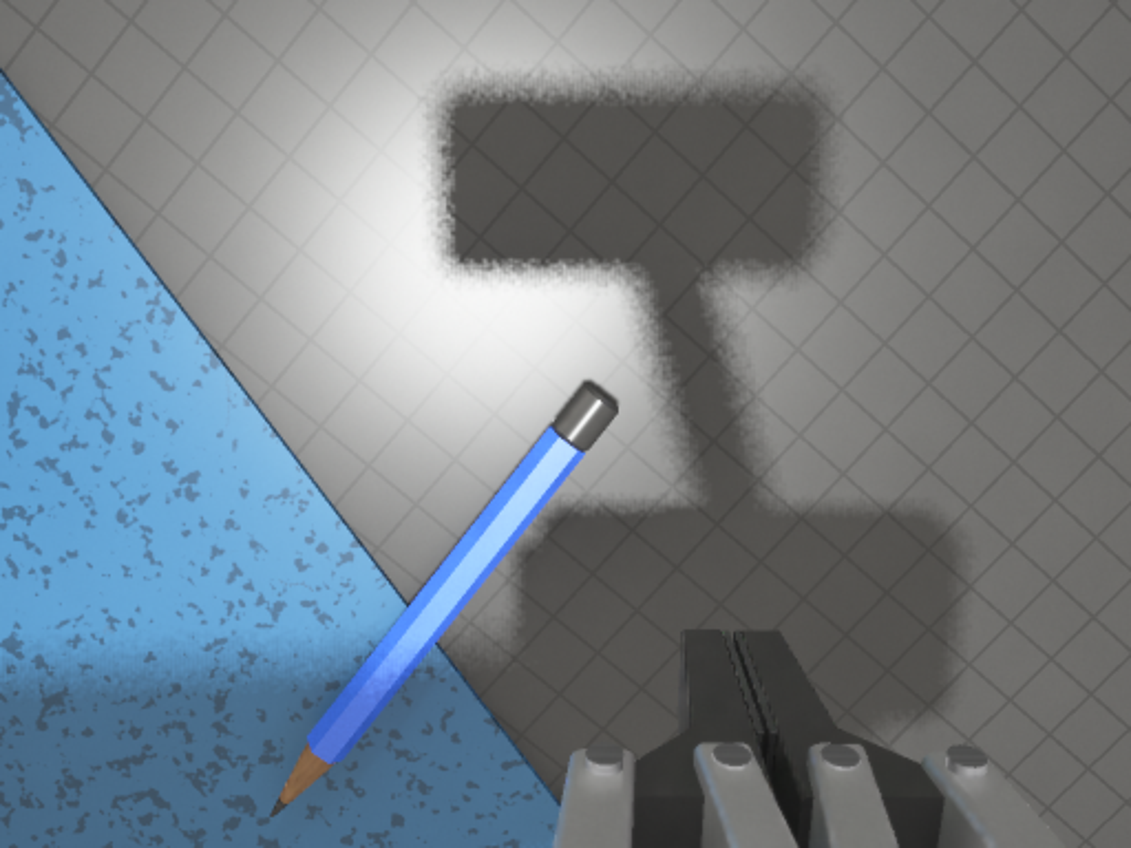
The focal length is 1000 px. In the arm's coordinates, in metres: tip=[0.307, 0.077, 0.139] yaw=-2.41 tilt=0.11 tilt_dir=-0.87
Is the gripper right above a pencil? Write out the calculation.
Pencil: pixel (451, 586)
Going straight down, the gripper lands at: (669, 529)
Gap right in the picture ≈ -0.049 m
Gap up in the picture ≈ -0.010 m
Picture right, in the arm's axes = (cos(yaw), sin(yaw)) = (cos(-2.41), sin(-2.41)) = (-0.744, -0.668)
Picture up, in the arm's axes = (-sin(yaw), cos(yaw)) = (0.668, -0.744)
Move = gap right × picture right + gap up × picture up = -0.049 × (-0.744, -0.668) + (-0.010) × (0.668, -0.744) = (0.030, 0.040) m
New position = tip + move = (0.307, 0.077) + (0.030, 0.040) = (0.337, 0.117) m
Length of the move = √(0.030² + 0.040²) = 0.050 m
Lined up (within 0.02 m)? 0.050 ≥ 0.02, so no
